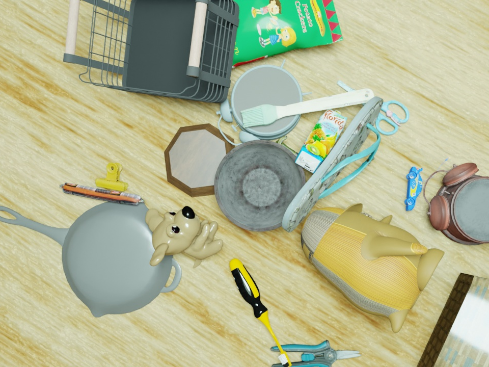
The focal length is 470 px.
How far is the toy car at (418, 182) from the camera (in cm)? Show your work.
Edges: (446, 158), (407, 211)
Actual span across the view ≈ 10.8 cm
Span in pixels = sqrt((446 - 407)^2 + (211 - 158)^2) = 66 px
Depth = focal length * actual span / span in pixels = 470 * 10.8 / 66 = 76.9 cm
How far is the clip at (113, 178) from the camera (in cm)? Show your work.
Edges: (95, 183), (127, 183)
Actual span across the view ≈ 5.5 cm
Span in pixels = 127 - 95 = 32 px
Depth = focal length * actual span / span in pixels = 470 * 5.5 / 32 = 80.8 cm
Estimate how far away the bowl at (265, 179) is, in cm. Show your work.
Edges: (214, 182), (305, 182)
Actual span across the view ≈ 15.0 cm
Span in pixels = 305 - 214 = 91 px
Depth = focal length * actual span / span in pixels = 470 * 15.0 / 91 = 77.5 cm
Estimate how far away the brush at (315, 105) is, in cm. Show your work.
Edges: (241, 118), (372, 98)
Actual span across the view ≈ 21.3 cm
Span in pixels = sqrt((372 - 241)^2 + (118 - 98)^2) = 133 px
Depth = focal length * actual span / span in pixels = 470 * 21.3 / 133 = 75.3 cm
